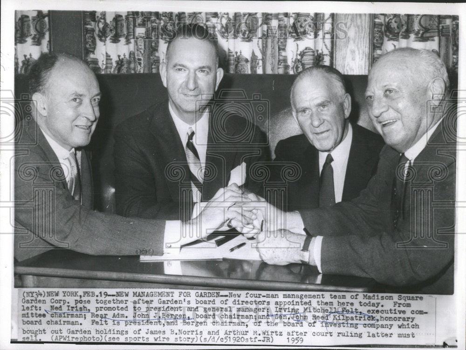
* **the wristwatch range from camera (m):** 1.4
* **the shirt cuff at (x=318, y=252) camera depth (m):** 1.4
